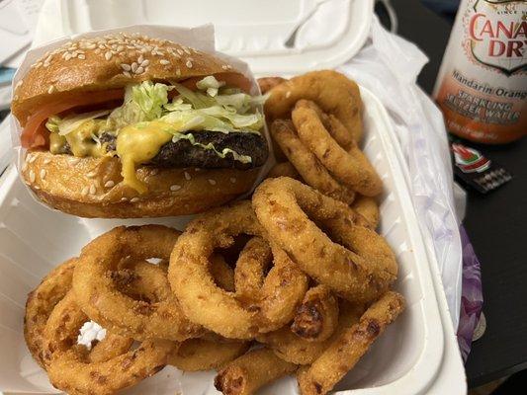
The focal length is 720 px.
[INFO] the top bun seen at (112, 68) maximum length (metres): 0.10
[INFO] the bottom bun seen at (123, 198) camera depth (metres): 0.32
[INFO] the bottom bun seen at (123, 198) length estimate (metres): 0.10
